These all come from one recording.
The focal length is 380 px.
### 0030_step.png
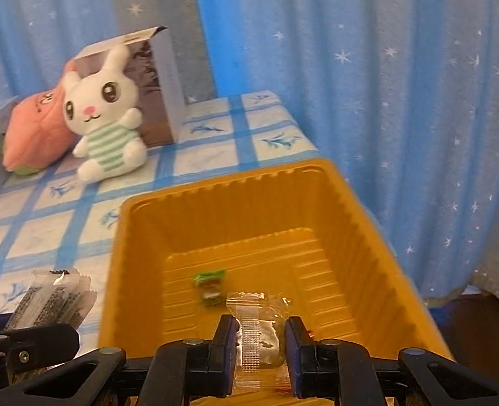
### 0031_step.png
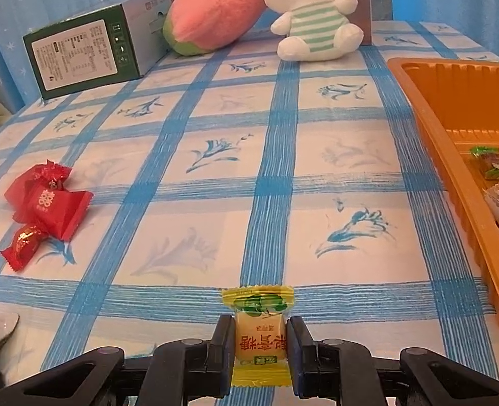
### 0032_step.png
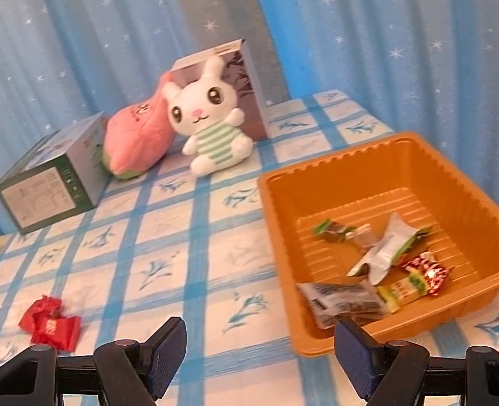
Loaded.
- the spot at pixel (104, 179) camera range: 30.3 inches
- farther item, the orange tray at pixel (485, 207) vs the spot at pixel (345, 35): the spot at pixel (345, 35)
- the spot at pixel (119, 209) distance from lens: 25.9 inches
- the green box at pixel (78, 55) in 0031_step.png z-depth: 21.0 inches
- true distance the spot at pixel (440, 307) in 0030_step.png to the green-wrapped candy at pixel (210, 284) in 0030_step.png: 40.9 inches
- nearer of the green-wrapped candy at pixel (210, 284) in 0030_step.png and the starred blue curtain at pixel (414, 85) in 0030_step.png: the green-wrapped candy
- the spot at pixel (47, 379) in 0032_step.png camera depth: 2.7 inches
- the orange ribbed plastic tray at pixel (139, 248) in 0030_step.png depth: 13.4 inches
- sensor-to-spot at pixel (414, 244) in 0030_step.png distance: 37.4 inches
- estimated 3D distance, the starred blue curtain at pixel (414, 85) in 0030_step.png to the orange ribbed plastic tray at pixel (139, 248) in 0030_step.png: 24.3 inches
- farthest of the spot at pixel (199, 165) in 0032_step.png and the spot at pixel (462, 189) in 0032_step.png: the spot at pixel (199, 165) in 0032_step.png
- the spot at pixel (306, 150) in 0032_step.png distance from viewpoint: 24.5 inches
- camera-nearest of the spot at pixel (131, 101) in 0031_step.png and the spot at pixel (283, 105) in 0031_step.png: the spot at pixel (283, 105) in 0031_step.png
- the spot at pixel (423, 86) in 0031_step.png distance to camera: 12.0 inches
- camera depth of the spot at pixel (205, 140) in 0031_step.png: 14.3 inches
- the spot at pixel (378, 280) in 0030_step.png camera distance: 10.0 inches
